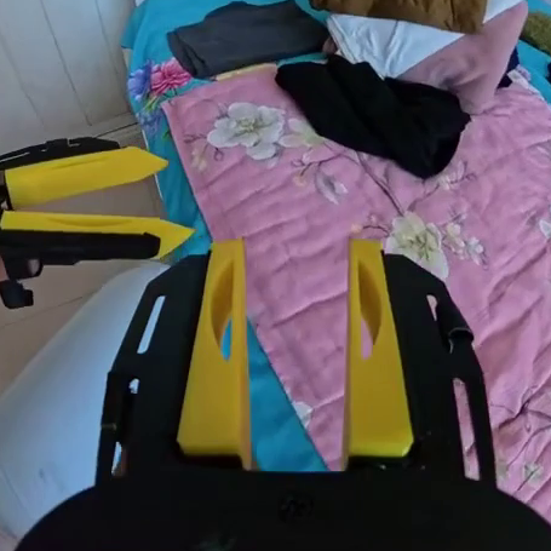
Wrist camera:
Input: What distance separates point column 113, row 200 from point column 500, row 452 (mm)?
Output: About 1258 millimetres apart.
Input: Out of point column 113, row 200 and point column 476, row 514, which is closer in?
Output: Pretty sure it's point column 476, row 514.
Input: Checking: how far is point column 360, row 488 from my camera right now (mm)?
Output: Roughly 49 millimetres.
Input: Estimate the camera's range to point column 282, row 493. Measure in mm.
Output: The depth is 50 millimetres.
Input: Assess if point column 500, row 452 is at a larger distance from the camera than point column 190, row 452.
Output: yes
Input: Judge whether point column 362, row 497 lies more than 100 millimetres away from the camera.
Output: no
